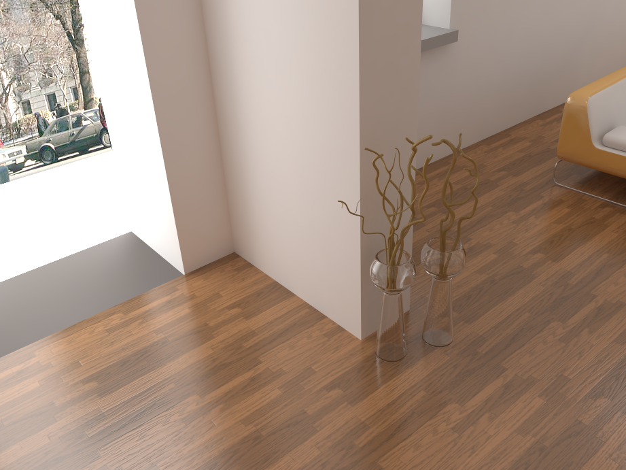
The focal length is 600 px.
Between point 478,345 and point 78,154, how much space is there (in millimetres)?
3696

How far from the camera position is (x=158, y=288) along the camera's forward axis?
3.43 meters

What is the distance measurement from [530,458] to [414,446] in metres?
0.44

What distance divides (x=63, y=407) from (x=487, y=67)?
12.5 feet

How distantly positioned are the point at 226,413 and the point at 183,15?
189cm

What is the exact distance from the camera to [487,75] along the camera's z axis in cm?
476

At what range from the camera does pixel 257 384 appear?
274cm

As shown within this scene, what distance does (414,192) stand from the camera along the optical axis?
2.45 meters

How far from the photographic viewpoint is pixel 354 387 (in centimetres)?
270

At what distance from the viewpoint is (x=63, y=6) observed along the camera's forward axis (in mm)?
4536

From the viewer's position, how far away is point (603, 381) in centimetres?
267

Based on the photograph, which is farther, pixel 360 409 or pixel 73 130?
pixel 73 130

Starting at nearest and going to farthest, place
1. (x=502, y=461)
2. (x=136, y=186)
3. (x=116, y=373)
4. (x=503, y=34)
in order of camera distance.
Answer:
(x=502, y=461)
(x=116, y=373)
(x=136, y=186)
(x=503, y=34)

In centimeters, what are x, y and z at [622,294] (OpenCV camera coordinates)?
(163, 31, 318)

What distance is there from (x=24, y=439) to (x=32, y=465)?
16 cm

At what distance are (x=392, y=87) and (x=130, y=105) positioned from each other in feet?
5.05

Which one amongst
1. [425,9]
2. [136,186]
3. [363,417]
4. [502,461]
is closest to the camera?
[502,461]

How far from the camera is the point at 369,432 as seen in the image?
2485 millimetres

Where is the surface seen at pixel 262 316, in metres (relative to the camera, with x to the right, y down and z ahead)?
(-0.26, 0.43, 3.16)

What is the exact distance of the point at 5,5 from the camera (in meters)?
4.29

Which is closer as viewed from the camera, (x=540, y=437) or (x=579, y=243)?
(x=540, y=437)

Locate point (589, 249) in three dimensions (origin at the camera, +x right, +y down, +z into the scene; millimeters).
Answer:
(1627, 88, 3559)

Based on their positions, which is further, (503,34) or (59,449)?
(503,34)
